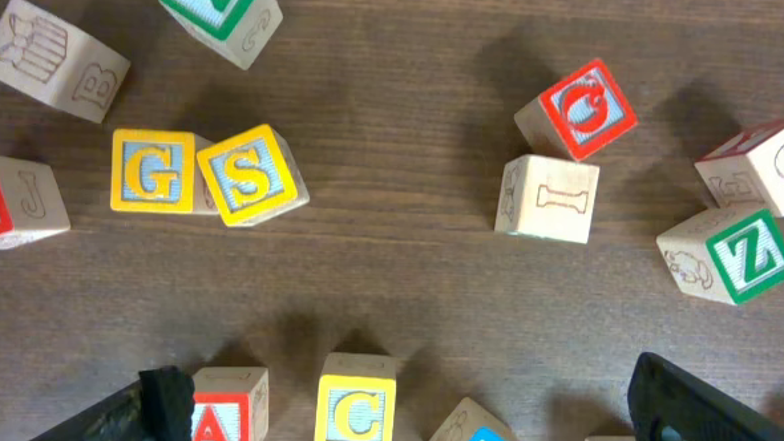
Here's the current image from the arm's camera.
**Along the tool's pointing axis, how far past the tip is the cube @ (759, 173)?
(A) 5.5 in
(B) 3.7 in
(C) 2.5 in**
B

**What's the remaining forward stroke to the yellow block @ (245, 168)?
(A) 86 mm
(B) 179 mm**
A

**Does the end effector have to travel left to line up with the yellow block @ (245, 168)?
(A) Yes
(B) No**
A

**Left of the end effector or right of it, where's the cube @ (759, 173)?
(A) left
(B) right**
B

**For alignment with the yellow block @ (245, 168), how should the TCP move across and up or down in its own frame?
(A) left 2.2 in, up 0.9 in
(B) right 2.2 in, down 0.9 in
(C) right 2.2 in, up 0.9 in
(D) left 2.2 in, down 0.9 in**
A

